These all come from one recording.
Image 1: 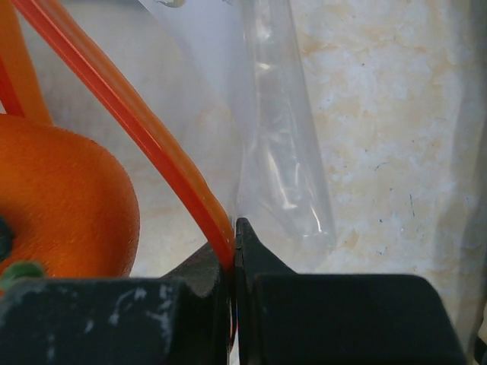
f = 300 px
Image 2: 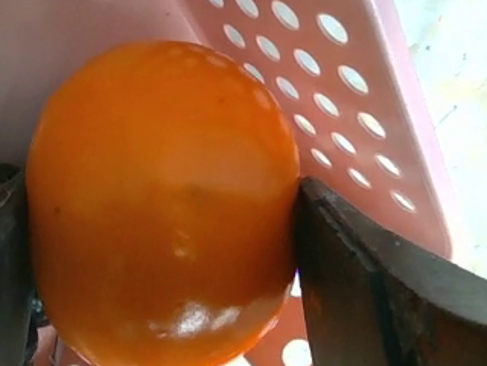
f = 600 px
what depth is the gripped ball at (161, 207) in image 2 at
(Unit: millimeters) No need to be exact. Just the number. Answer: 115
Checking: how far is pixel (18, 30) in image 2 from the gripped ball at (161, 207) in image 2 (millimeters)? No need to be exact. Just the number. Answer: 74
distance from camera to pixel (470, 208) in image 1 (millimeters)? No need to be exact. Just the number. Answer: 324
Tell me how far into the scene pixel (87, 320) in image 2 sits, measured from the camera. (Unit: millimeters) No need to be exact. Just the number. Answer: 122
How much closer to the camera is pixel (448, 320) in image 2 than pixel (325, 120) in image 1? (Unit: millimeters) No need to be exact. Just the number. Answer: 236
